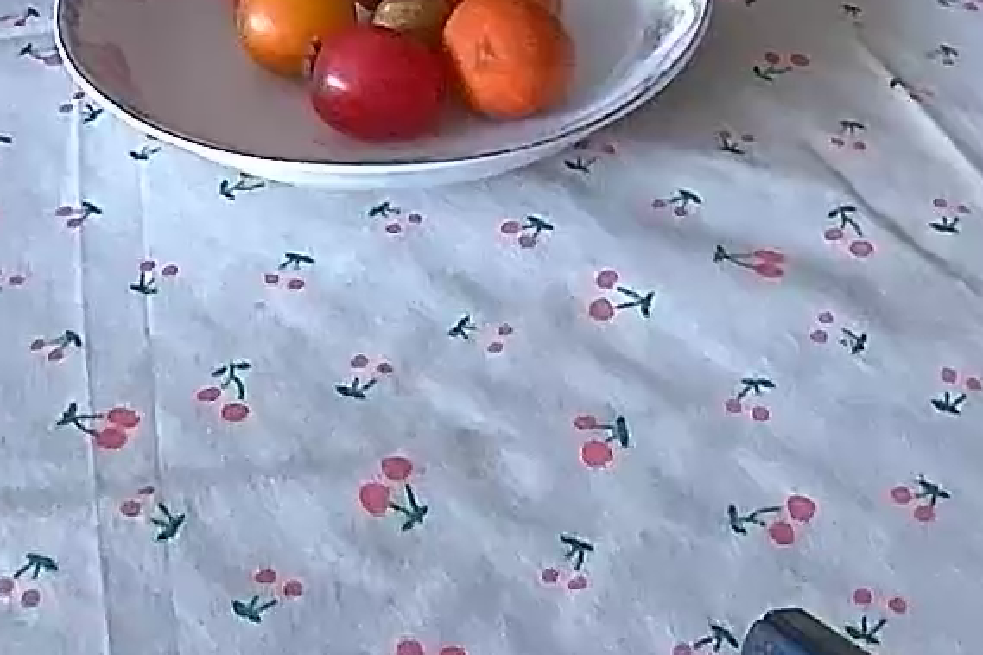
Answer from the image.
Prompt: Which side of the image is free of the white flowered bowl at pixel (144,12), left or right?
A: right B: left
Response: A

Prompt: Pushing the white flowered bowl at pixel (144,12) leftward: does that bring it nearer the image centre?
A: no B: yes
Response: A

